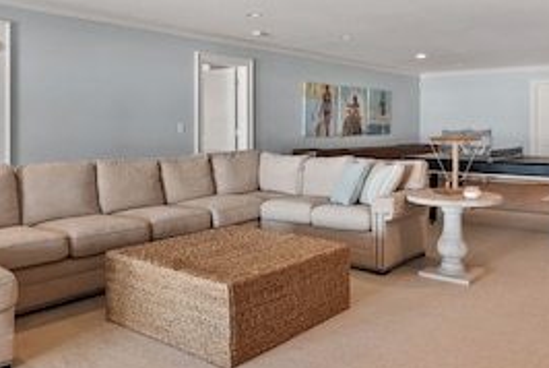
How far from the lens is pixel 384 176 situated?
453 cm

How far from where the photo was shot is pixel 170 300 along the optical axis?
3.00 m

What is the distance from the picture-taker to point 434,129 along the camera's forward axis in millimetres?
11191

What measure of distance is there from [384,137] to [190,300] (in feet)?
25.7

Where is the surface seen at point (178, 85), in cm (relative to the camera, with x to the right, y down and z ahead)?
(-108, -115, 628)

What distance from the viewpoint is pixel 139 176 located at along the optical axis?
4829 millimetres

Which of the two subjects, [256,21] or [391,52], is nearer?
[256,21]

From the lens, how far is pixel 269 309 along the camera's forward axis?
2.93 m

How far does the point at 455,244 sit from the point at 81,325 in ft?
8.51

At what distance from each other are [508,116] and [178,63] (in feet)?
22.5

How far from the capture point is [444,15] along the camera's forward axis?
207 inches

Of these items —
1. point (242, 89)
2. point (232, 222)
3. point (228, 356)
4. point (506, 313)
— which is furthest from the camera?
point (242, 89)

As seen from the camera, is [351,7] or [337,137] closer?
[351,7]

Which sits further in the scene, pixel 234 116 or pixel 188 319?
pixel 234 116

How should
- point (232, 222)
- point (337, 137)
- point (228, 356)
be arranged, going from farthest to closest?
point (337, 137), point (232, 222), point (228, 356)

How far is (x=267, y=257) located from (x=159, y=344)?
2.37 feet

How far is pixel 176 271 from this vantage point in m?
2.99

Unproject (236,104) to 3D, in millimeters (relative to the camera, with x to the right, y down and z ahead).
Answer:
(-494, -1109, 7411)

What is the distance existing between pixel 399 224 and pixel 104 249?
220 cm

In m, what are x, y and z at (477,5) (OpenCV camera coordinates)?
(1.88, -1.65, 4.79)

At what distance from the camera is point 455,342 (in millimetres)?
2951

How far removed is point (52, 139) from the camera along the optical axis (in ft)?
17.3

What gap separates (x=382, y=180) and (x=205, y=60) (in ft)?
10.1
